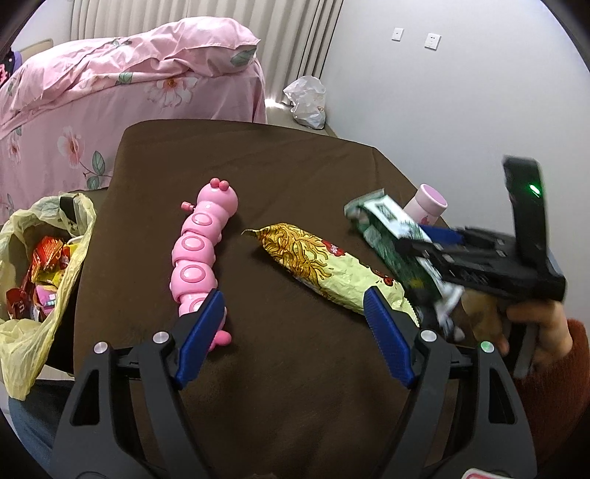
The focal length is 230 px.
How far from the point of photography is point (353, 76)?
129.5 centimetres

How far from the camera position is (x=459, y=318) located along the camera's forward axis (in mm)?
211

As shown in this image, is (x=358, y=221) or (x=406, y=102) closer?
(x=358, y=221)

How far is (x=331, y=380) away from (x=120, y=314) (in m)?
0.16

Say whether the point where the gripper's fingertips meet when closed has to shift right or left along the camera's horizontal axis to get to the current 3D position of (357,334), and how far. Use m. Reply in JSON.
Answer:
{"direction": "right", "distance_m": 0.054}

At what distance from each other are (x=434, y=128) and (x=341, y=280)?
0.94 m

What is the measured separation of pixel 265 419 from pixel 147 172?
27.3 centimetres

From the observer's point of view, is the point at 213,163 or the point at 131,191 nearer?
the point at 131,191

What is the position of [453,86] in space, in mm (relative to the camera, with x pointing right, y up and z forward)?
(645, 596, 579)

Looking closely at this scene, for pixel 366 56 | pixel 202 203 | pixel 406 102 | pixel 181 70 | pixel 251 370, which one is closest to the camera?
pixel 251 370

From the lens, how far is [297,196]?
272 millimetres

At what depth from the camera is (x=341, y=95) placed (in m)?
1.49

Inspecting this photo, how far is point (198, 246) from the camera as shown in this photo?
0.15 meters

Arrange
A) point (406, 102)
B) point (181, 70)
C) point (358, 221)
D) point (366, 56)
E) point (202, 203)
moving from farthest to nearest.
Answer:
point (366, 56)
point (406, 102)
point (181, 70)
point (358, 221)
point (202, 203)

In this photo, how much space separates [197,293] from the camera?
5.19 inches

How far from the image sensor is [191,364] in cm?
6.4

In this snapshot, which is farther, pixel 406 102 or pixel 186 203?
pixel 406 102

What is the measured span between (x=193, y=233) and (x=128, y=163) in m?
0.17

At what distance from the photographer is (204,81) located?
345 mm

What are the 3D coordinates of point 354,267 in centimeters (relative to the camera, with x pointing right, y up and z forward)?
(5.1, -2.6, 17.9)

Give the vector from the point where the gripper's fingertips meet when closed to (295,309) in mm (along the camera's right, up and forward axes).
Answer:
(3, -23, 39)

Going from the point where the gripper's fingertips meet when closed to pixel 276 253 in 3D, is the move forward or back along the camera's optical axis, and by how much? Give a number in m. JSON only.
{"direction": "forward", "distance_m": 0.052}

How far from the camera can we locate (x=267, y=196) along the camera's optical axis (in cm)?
25.4

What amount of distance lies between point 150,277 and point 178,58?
42.0 centimetres

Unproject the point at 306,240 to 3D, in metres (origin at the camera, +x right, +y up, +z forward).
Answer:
(0.011, -0.004, 0.181)

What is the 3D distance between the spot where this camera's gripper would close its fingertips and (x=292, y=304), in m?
0.05

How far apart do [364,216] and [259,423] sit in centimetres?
21.9
